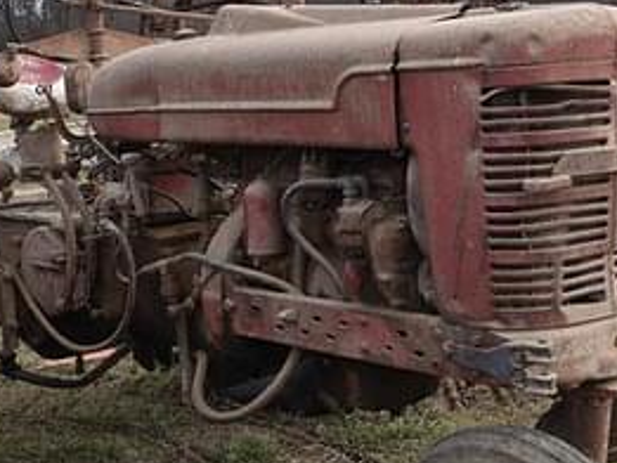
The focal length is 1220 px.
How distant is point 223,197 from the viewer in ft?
11.4

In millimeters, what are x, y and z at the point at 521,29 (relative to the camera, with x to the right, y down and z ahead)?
(426, -405, 2434)

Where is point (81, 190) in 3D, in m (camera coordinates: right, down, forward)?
(-0.78, -0.14, 4.18)

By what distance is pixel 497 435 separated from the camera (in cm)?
250

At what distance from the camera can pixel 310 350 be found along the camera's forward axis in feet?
9.96

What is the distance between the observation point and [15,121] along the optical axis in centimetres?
412

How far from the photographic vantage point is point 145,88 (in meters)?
3.40

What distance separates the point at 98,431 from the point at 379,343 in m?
2.11

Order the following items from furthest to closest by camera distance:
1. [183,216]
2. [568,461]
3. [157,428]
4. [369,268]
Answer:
1. [157,428]
2. [183,216]
3. [369,268]
4. [568,461]

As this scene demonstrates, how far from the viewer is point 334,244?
9.90ft

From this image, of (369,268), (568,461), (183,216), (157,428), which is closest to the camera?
(568,461)

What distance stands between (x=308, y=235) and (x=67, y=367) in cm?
282

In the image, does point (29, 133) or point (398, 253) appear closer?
point (398, 253)

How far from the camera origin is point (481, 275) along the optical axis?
8.45 feet

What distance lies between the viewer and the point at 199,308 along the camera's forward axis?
3.42 meters

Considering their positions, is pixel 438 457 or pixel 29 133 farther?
pixel 29 133

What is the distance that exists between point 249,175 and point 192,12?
3.87ft

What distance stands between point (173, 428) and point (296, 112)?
6.75 feet

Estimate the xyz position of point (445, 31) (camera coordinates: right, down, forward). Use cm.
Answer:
(29, -42, 255)

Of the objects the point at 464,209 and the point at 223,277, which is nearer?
the point at 464,209

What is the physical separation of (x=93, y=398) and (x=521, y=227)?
2.95m

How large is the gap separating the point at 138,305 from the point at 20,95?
2.60 feet

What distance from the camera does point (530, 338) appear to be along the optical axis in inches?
99.4
